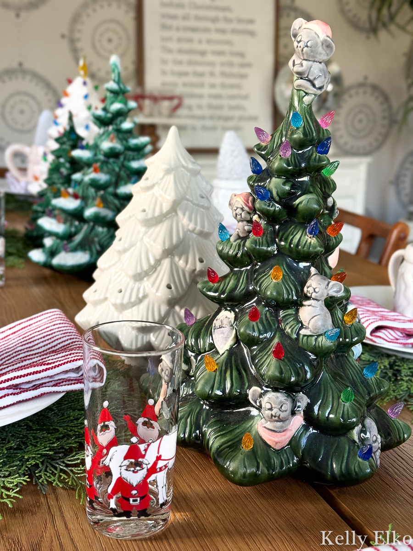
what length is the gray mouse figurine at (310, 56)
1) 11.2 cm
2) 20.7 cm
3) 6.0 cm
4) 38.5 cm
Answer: 3)
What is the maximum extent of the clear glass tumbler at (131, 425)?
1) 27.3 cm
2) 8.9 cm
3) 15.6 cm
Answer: 3)
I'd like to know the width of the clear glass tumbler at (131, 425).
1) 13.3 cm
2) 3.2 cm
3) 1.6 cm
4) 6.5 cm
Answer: 4)
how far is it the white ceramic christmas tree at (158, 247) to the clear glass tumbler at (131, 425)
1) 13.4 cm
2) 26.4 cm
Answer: 2)
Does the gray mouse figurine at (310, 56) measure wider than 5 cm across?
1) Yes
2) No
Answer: 2)
